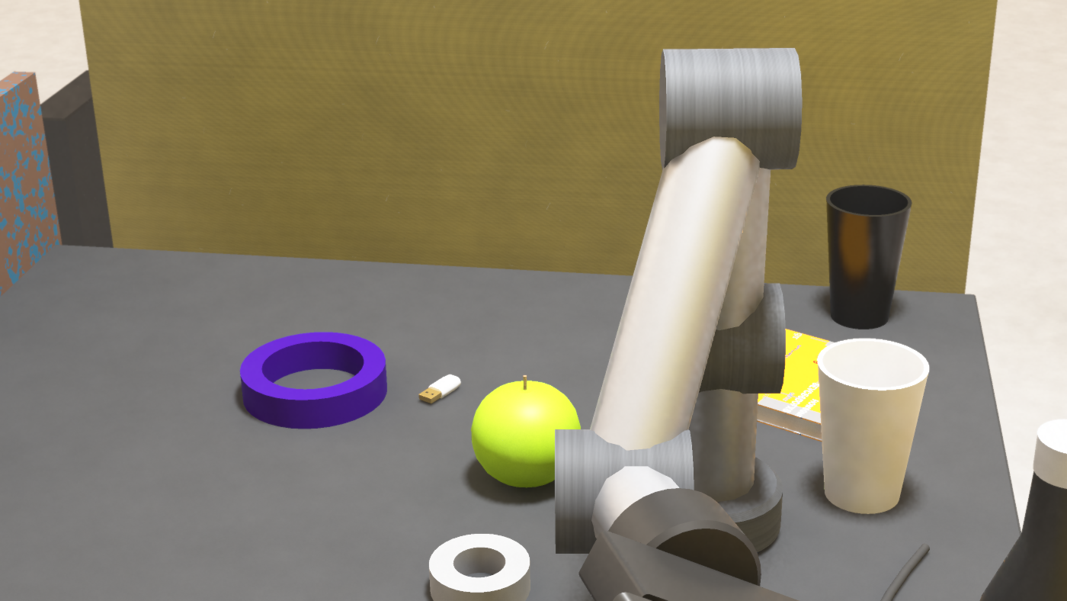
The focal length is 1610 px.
Checking pixel (x=238, y=165) against the plug at (x=440, y=389), the one with less depth is the plug at (x=440, y=389).
The additional distance from the camera to pixel (x=462, y=58), beyond the cup at (x=868, y=420), is 0.5 meters.
The z-distance from the camera to pixel (x=104, y=20) is 1.5 meters.
Relative to the camera, pixel (x=824, y=269) sits at a depth of 1.5 meters.
